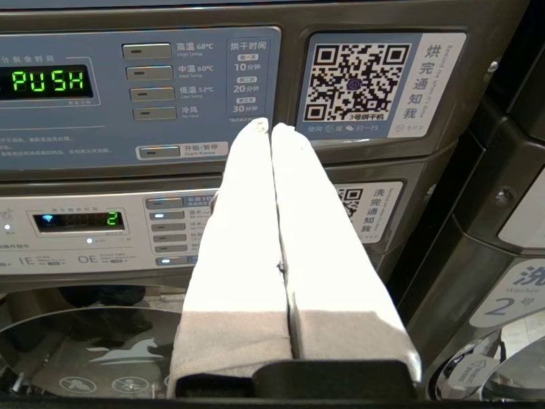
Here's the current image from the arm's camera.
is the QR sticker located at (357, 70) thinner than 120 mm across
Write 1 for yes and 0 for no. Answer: 1
